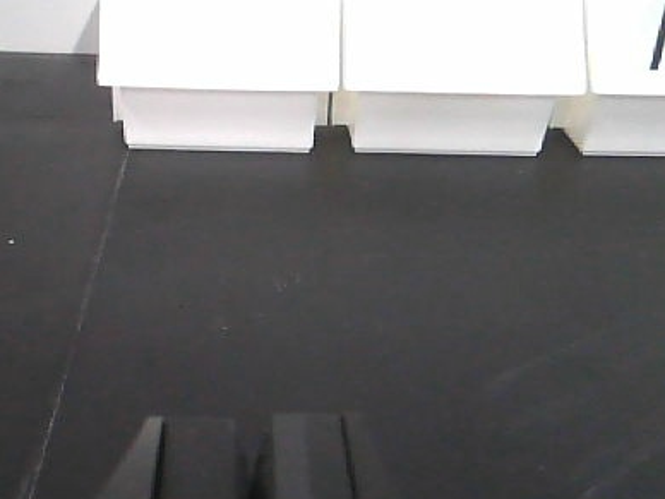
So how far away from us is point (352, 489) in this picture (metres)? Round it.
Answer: ~0.09 m
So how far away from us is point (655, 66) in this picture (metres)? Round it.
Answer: ~0.61 m
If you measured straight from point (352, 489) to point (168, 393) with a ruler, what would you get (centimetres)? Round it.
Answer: ~27 cm
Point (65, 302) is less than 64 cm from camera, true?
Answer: yep
